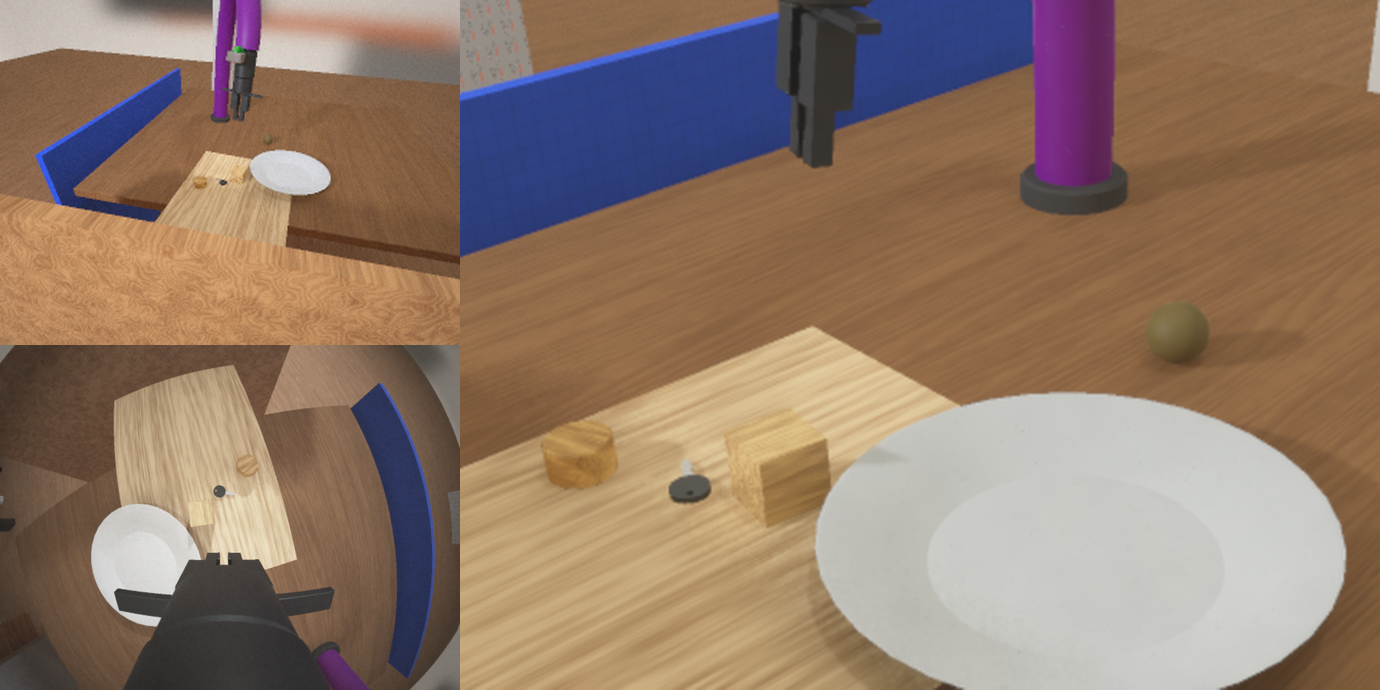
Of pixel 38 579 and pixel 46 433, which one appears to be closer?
pixel 38 579

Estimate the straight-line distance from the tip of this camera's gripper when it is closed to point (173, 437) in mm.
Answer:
294

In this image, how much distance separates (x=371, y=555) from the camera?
1.147 feet

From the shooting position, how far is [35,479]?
36.07 inches

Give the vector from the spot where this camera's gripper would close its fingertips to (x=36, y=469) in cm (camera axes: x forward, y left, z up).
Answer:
(75.1, 176.1, 47.4)

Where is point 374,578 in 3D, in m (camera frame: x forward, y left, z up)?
(0.349, -0.381, -0.160)

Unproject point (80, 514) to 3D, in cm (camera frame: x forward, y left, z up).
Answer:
(33.2, 35.9, 0.8)

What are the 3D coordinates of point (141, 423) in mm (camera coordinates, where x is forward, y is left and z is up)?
(340, 203, 216)

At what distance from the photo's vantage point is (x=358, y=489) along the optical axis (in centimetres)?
35.1

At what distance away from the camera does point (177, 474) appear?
34.0cm

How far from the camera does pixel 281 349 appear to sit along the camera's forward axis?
0.445 m

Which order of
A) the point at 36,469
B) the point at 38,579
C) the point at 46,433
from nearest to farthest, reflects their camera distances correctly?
the point at 38,579, the point at 46,433, the point at 36,469

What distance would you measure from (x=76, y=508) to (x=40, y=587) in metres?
0.345

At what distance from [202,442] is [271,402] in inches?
36.40

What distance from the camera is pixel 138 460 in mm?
338

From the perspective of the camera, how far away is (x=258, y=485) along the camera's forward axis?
13.55 inches

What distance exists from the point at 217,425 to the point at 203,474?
0.110 m

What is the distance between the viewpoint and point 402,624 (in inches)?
13.79

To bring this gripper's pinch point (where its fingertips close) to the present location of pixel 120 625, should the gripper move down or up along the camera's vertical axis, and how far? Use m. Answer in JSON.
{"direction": "down", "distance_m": 0.226}

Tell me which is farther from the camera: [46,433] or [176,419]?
[46,433]

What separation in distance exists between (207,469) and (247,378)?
1.862 feet

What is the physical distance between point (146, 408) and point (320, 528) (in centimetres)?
47.9

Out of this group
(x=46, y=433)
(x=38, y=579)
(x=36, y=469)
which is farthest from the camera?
(x=36, y=469)

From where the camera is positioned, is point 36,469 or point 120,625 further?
point 36,469

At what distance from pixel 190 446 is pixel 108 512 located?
0.753ft

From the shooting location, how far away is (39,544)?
12.77 inches
